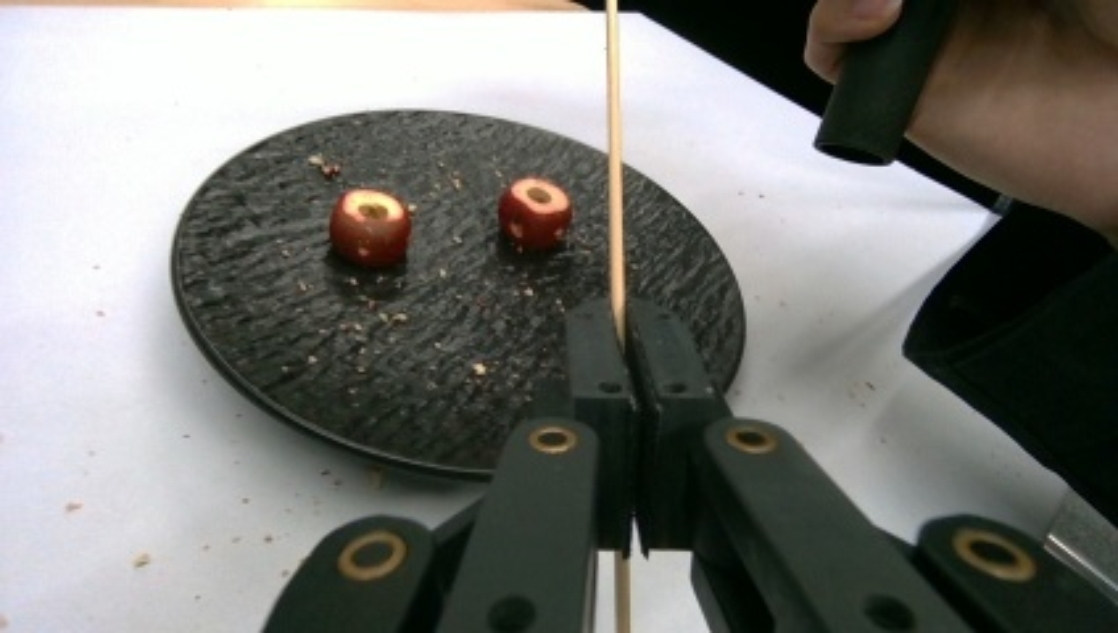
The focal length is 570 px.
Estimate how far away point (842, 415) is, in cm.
23.0
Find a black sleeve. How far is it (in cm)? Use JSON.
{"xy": [1011, 338], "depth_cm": 17.1}
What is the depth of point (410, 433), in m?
0.156
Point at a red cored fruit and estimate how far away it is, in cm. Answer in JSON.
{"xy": [370, 217], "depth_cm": 20.7}
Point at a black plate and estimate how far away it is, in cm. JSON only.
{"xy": [354, 349], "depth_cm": 18.0}
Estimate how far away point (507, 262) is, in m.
0.238
